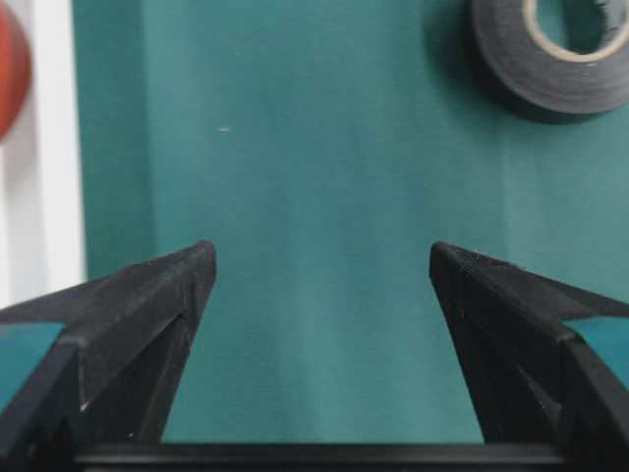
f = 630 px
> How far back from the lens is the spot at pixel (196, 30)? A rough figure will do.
223 mm
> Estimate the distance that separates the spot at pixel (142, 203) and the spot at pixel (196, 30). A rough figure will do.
64 mm
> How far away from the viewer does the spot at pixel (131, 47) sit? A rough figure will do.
223 mm
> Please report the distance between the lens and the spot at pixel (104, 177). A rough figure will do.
220 mm
